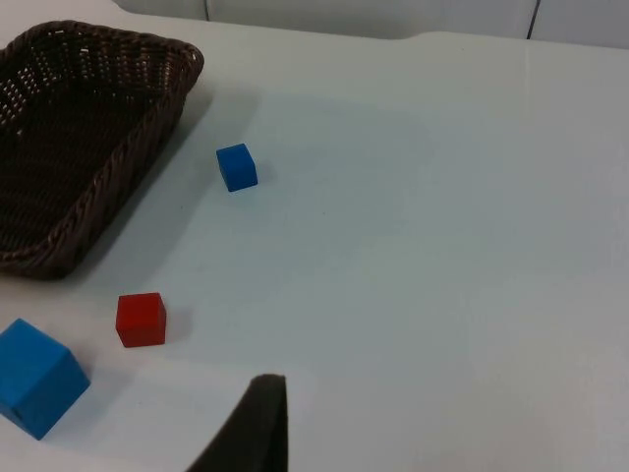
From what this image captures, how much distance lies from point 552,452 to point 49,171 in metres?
0.483

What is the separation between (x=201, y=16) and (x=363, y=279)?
483mm

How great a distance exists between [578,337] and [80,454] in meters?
0.357

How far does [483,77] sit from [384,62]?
0.360ft

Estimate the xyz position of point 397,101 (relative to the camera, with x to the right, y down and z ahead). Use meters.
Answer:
(0.089, -0.160, 0.635)

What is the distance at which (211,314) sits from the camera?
465 mm

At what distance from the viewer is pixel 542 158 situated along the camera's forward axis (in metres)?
0.572

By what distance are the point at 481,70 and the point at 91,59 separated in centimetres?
41.6

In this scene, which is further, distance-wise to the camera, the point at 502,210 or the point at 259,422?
the point at 502,210

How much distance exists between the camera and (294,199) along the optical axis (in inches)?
21.44

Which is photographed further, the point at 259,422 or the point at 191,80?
the point at 191,80

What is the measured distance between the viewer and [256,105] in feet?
2.091

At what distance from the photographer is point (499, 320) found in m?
0.455

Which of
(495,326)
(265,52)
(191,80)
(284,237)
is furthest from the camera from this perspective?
(265,52)

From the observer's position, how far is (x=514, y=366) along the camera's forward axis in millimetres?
430

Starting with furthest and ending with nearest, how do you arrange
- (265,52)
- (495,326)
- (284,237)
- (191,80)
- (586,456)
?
(265,52)
(191,80)
(284,237)
(495,326)
(586,456)

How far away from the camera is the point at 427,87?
2.135 ft

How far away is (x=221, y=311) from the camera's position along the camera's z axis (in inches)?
18.35

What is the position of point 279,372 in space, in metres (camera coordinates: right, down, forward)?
(-0.024, 0.086, 0.431)

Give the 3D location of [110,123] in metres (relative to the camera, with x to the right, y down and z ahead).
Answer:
(-0.205, -0.131, 0.609)

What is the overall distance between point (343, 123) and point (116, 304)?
290mm

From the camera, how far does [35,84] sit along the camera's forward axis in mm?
626
